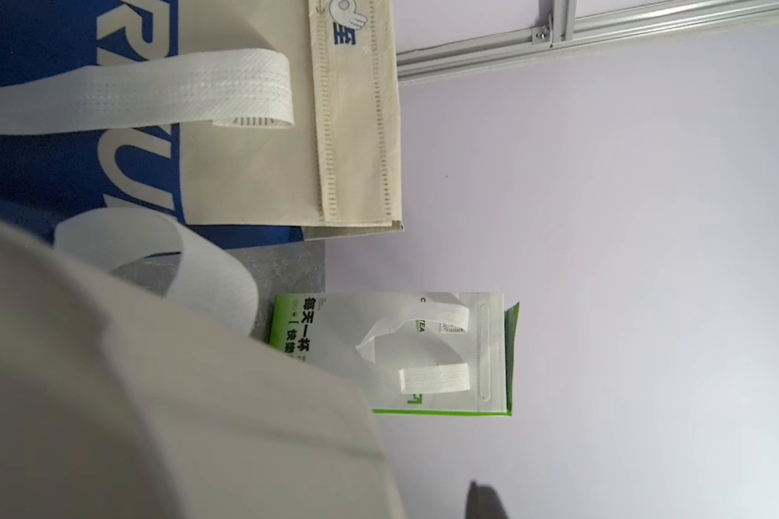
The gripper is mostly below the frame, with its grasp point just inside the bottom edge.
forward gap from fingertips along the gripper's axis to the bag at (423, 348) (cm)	31.7
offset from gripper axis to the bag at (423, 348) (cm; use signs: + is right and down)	0.2, 20.3
